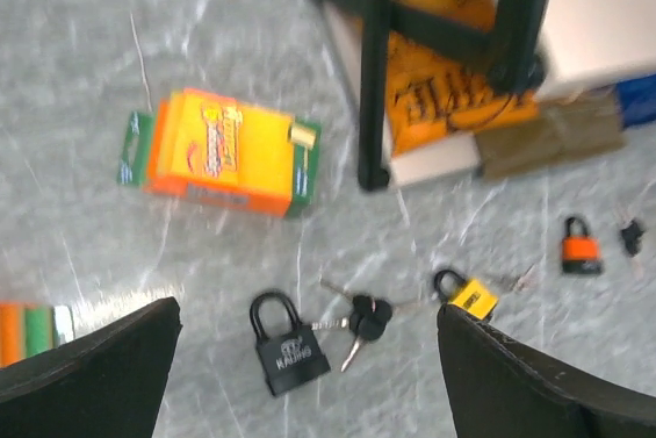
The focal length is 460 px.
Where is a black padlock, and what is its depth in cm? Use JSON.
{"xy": [293, 357], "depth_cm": 39.5}
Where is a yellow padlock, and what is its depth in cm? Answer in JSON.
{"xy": [473, 296], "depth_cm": 45.8}
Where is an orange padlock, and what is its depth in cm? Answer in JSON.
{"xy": [581, 258], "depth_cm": 51.7}
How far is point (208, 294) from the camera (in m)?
0.405
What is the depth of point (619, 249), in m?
0.565
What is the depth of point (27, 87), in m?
0.383
